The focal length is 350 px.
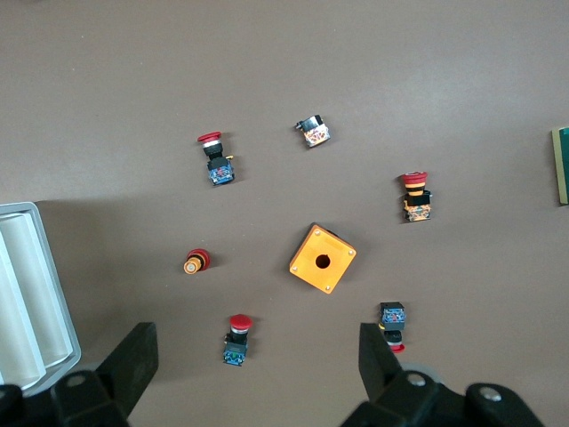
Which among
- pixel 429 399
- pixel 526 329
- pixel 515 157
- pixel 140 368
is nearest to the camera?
pixel 429 399

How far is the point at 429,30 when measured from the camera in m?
0.521

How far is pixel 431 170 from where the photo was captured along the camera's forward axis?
0.551 m

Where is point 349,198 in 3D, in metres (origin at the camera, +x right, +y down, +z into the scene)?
(0.102, -0.030, 0.559)

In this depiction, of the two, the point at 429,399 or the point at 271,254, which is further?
the point at 271,254

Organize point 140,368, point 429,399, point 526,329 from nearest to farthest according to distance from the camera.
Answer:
point 429,399
point 140,368
point 526,329

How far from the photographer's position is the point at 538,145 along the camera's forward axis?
21.43 inches

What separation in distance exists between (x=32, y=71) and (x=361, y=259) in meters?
0.601

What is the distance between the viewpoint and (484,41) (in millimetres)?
523

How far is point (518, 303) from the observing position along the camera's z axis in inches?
22.91

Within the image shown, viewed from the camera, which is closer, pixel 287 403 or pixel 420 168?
pixel 420 168

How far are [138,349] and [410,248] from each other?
510 mm

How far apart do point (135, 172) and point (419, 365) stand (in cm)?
58.3

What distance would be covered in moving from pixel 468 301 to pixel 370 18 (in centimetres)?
48.4

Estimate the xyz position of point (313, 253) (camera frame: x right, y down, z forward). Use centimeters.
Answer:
(3.9, 5.4, 50.8)

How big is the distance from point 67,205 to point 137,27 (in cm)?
30.7

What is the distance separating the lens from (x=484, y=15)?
0.518 m

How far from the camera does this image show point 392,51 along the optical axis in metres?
0.526

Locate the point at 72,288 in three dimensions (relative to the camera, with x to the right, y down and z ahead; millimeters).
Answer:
(-368, 122, 585)

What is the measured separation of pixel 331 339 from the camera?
595mm

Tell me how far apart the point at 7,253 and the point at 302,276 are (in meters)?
0.443

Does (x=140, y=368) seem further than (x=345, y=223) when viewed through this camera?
No

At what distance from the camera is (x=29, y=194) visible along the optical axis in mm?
562
